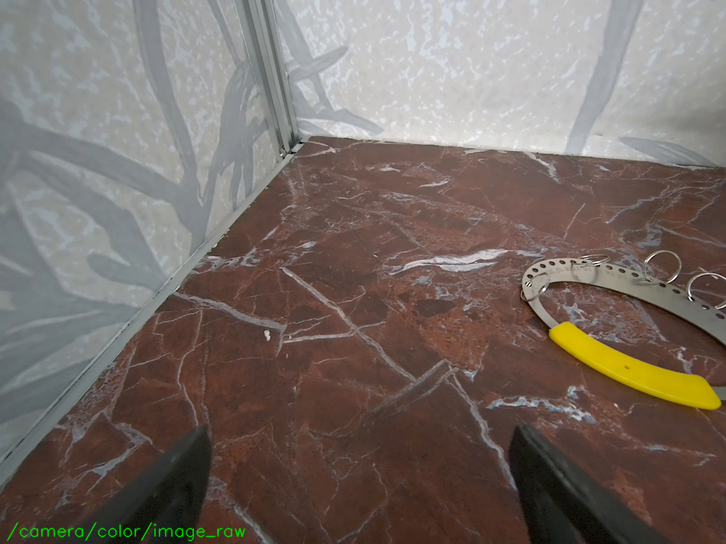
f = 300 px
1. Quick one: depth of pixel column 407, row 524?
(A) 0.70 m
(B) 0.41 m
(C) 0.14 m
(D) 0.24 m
C
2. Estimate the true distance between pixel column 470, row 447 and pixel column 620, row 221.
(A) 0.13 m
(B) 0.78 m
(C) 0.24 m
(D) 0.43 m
C
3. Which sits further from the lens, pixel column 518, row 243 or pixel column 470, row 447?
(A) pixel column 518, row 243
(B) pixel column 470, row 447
A
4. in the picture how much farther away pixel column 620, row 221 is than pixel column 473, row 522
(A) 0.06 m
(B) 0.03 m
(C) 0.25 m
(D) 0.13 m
D
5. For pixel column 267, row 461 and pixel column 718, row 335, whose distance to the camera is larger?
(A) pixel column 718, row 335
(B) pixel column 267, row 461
A
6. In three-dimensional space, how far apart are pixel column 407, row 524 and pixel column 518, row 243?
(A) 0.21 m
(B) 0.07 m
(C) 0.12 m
A
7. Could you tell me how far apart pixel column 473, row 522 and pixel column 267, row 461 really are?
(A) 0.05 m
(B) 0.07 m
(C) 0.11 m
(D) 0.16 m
C
